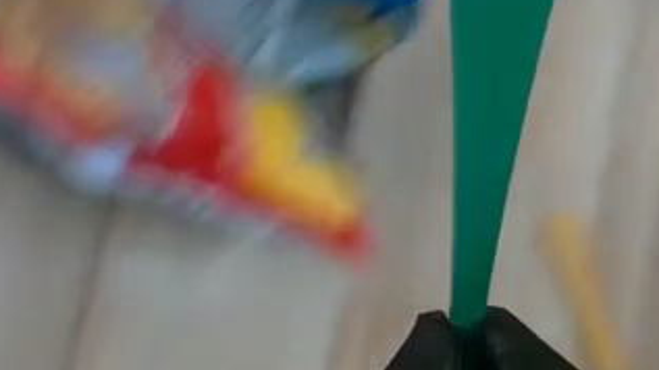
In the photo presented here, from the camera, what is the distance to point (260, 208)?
6.97 inches

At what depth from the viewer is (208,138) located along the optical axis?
0.174 m

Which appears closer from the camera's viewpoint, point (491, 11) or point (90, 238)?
point (491, 11)

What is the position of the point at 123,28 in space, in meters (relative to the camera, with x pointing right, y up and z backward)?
(-0.054, 0.041, -0.187)

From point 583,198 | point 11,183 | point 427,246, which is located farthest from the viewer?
point 583,198

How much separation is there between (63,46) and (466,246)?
0.118m

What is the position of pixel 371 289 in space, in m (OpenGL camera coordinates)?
(0.019, -0.047, -0.301)

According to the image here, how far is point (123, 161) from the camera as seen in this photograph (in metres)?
0.167

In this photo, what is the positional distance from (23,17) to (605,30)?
1.040ft

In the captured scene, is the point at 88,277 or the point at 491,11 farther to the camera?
the point at 88,277

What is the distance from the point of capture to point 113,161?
168mm

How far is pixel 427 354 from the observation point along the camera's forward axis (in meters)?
0.085

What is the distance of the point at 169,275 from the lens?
26.9cm

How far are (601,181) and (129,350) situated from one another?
10.09 inches

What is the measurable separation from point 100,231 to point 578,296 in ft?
0.768

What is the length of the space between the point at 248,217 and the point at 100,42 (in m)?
0.057

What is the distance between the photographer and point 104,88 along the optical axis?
0.167 m

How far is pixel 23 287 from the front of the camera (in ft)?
0.818

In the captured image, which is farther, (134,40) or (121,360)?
(121,360)

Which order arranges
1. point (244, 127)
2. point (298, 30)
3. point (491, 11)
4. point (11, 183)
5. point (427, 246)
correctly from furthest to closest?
1. point (427, 246)
2. point (11, 183)
3. point (298, 30)
4. point (244, 127)
5. point (491, 11)

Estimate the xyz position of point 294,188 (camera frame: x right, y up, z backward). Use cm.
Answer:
(-0.9, -0.1, -17.8)

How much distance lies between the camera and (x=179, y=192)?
17.7cm

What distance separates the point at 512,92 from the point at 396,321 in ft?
0.777
